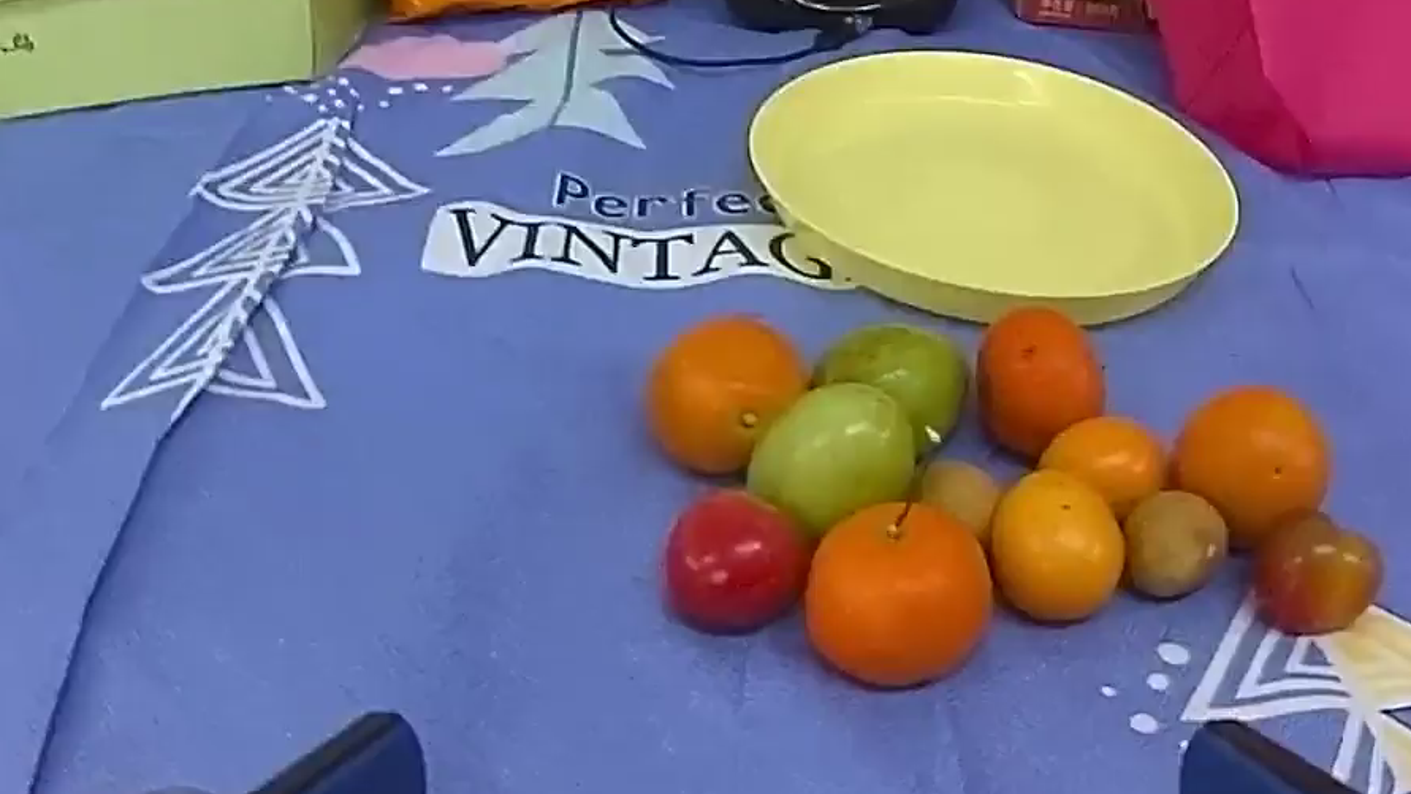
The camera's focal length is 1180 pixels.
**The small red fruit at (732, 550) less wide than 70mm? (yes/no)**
Yes.

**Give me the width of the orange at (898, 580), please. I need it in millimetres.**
42mm.

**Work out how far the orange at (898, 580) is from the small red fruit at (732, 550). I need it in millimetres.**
41mm.

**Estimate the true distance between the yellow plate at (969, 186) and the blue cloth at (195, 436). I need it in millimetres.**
297mm.

